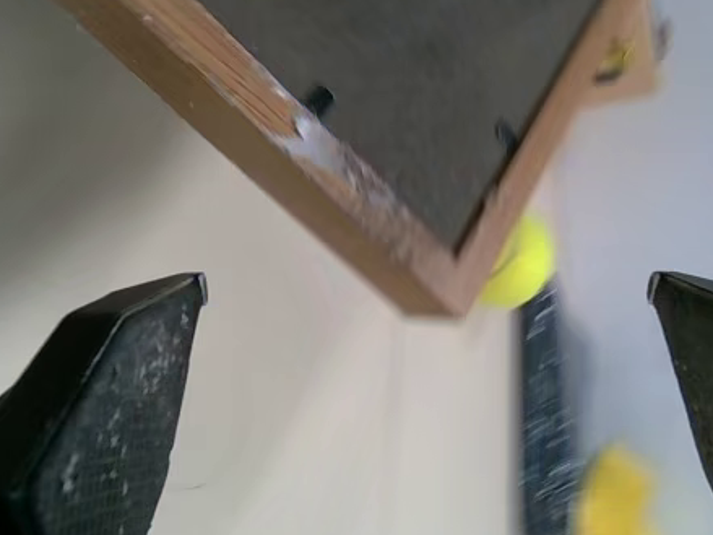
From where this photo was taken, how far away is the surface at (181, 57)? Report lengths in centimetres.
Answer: 10.9 centimetres.
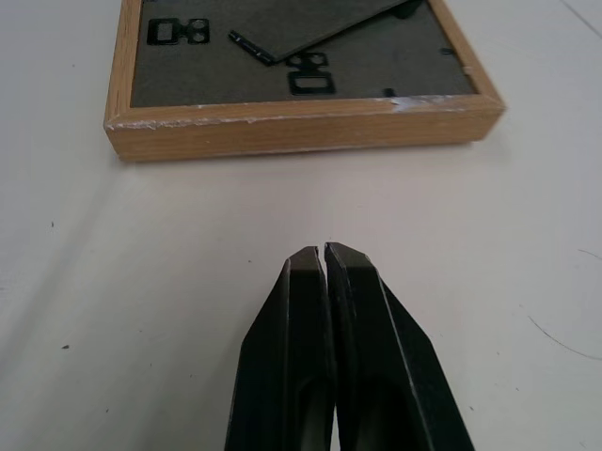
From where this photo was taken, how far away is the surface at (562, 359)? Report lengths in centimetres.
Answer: 12.1 centimetres.
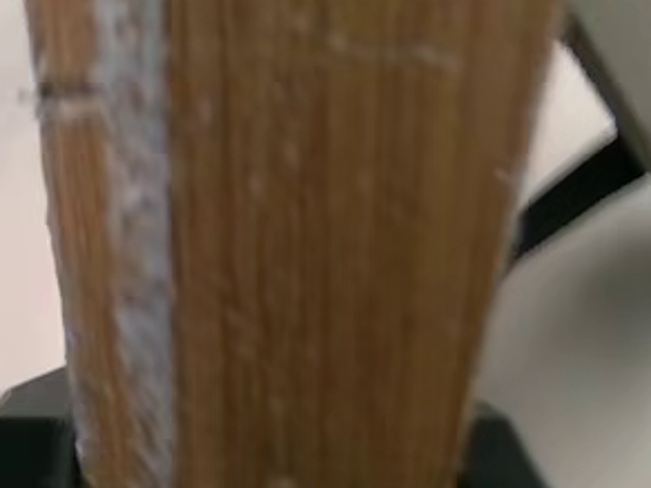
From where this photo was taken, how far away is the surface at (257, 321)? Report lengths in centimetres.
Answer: 5.7 centimetres.
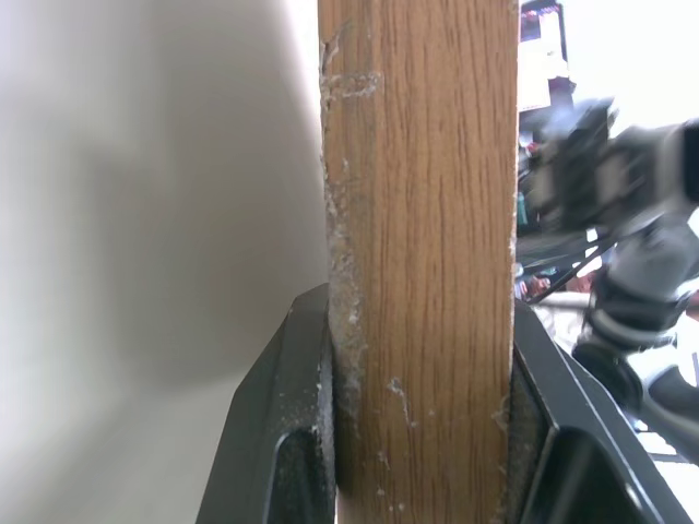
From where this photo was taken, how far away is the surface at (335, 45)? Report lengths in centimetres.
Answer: 6.1 centimetres.
